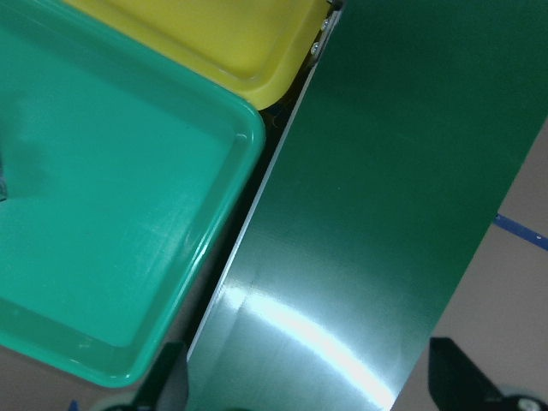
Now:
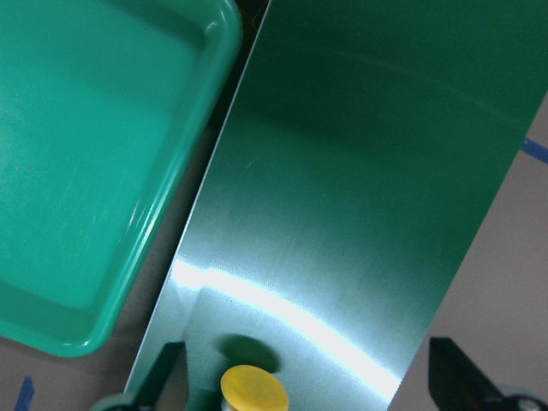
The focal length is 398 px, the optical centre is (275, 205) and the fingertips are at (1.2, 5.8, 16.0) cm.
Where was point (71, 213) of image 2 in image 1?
[119, 269]
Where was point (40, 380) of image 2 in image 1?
[85, 404]
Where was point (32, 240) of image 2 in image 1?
[87, 289]
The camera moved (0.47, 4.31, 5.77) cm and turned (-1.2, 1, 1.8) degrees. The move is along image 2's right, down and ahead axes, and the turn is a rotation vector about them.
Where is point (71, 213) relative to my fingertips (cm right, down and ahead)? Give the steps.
In image 1: (119, 269)
Lens distortion: small
With the camera's turn undone = (119, 269) rotated by (1.2, -1, -1.8) degrees = (113, 266)
Disparity in y = 266 - 213 = 53 px
Pixels from centre = 266 - 205 = 61 px
Depth = (focal length × move down - pixels from centre × move ahead) / disparity = (398 × 4.31 - 61 × 5.77) / 53 = (1715.38 - 351.97) / 53 = 1363.41 / 53 = 25.7 cm
Right of the camera = (x - centre x) × depth / focal length = (71 - 275) × 25.7 / 398 = -13.2 cm
Down from the camera = (y - centre y) × depth / focal length = (213 - 205) × 25.7 / 398 = 0.5 cm
Offset = (right, down, depth) - fingertips = (-13.2, 0.5, 25.7) - (1.2, 5.8, 16.0) = (-14.4, -5.3, 9.7) cm
Between the fingers? no
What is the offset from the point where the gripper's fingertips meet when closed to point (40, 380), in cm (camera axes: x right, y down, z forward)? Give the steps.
In image 1: (85, 404)
Lens distortion: small
With the camera's turn undone = (85, 404) rotated by (1.2, -1, -1.8) degrees = (85, 401)
Disparity in x = 85 - 40 = 45 px
Pixels from centre = 85 - 275 = -190 px
Depth = (focal length × move right - pixels from centre × move ahead) / disparity = (398 × 0.47 - (-190) × 5.77) / 45 = (187.06 - (-1096.3)) / 45 = 1283.36 / 45 = 28.5 cm
Right of the camera = (x - centre x) × depth / focal length = (40 - 275) × 28.5 / 398 = -16.8 cm
Down from the camera = (y - centre y) × depth / focal length = (380 - 205) × 28.5 / 398 = 12.5 cm
Offset = (right, down, depth) - fingertips = (-16.8, 12.5, 28.5) - (1.2, 5.8, 16.0) = (-18.0, 6.7, 12.5) cm
Between the fingers? no
